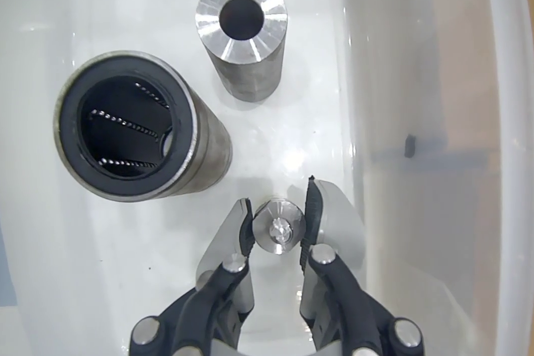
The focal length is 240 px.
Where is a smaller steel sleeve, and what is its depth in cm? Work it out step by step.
Pixel: (243, 33)
Endpoints: (197, 31), (284, 41)
Size in pixels = √((284 - 197)² + (41 - 31)²) = 88 px
True size ≈ 3.6 cm
Distance from the camera = focal length · true size / size in pixels = 240 · 3.6 / 88 = 9.8 cm
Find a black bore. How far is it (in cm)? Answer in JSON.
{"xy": [124, 128], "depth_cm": 10.5}
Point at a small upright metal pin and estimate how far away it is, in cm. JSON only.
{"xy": [278, 235], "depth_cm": 11.1}
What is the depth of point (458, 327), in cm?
8.2
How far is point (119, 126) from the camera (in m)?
0.102
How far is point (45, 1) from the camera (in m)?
0.129
